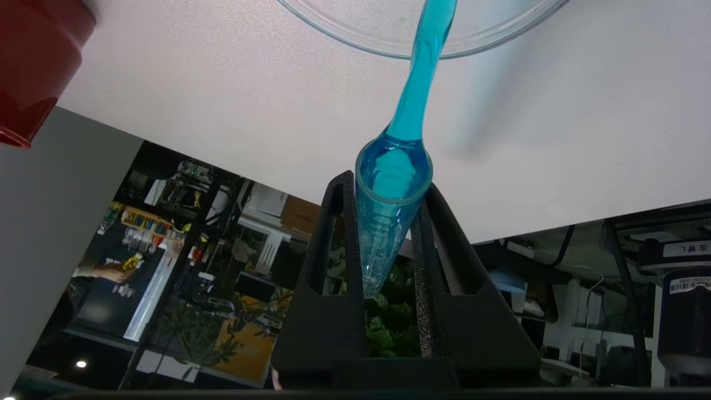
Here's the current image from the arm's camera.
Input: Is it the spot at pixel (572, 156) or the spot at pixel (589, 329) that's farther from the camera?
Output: the spot at pixel (589, 329)
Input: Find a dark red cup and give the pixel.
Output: (33, 66)
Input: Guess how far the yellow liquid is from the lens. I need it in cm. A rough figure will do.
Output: I don't see the yellow liquid anywhere in the frame.
